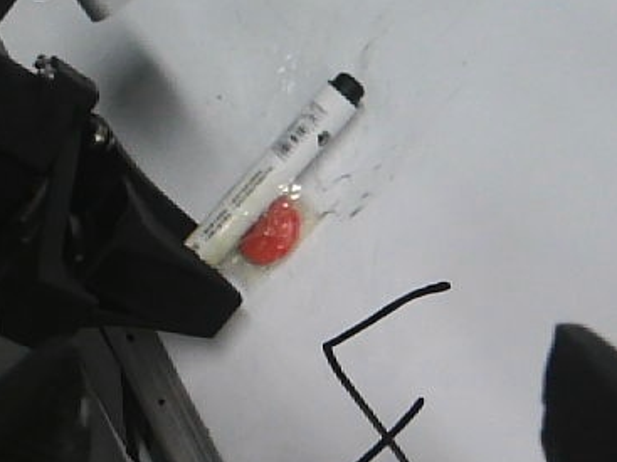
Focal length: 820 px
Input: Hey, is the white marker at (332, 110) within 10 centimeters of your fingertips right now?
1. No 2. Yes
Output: 1. No
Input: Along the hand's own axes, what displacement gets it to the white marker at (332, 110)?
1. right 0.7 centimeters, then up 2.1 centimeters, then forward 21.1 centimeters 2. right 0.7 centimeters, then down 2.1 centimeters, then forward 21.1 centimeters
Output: 2. right 0.7 centimeters, then down 2.1 centimeters, then forward 21.1 centimeters
